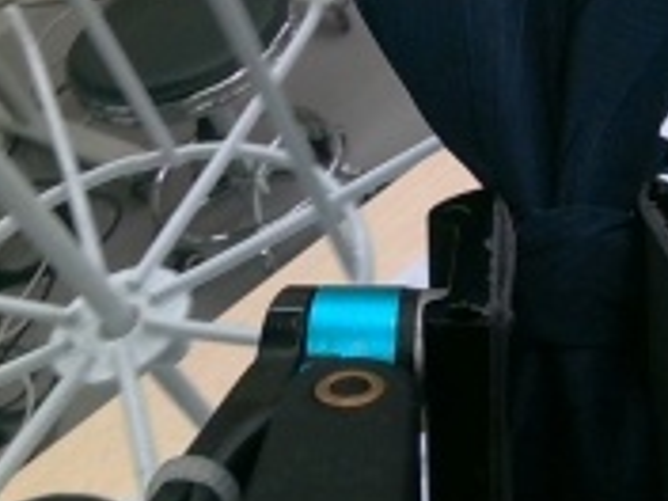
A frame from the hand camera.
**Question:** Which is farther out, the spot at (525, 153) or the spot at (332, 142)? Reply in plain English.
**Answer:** Between the spot at (525, 153) and the spot at (332, 142), the one lying at greater depth is the spot at (332, 142).

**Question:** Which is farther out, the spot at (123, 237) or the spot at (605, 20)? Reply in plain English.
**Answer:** Between the spot at (123, 237) and the spot at (605, 20), the one lying at greater depth is the spot at (123, 237).

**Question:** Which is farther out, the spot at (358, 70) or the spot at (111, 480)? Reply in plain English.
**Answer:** Between the spot at (358, 70) and the spot at (111, 480), the one lying at greater depth is the spot at (358, 70).

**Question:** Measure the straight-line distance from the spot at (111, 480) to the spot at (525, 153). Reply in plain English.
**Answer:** The spot at (111, 480) and the spot at (525, 153) are 37.1 centimeters apart.

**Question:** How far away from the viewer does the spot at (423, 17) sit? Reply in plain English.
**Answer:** From the viewpoint of this photo, the spot at (423, 17) is 9.1 centimeters away.

